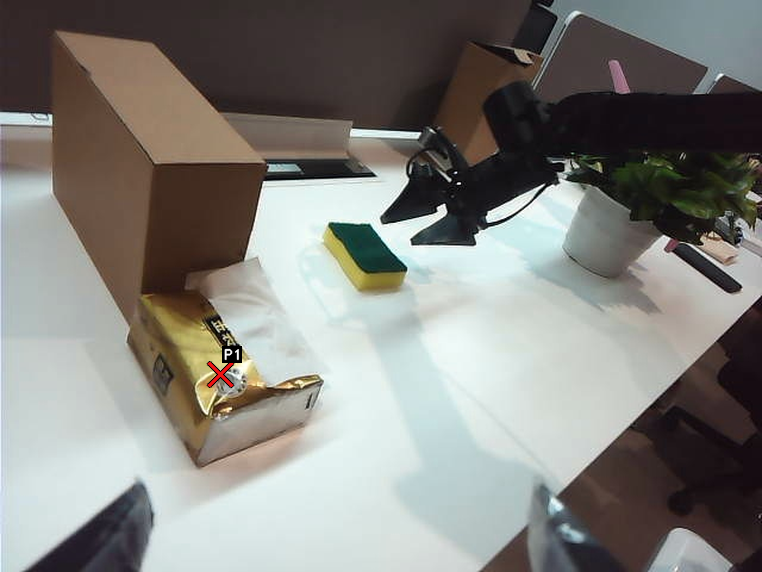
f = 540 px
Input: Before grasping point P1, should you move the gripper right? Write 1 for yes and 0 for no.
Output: 0
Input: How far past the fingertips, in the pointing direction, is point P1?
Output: roughly 0.253m
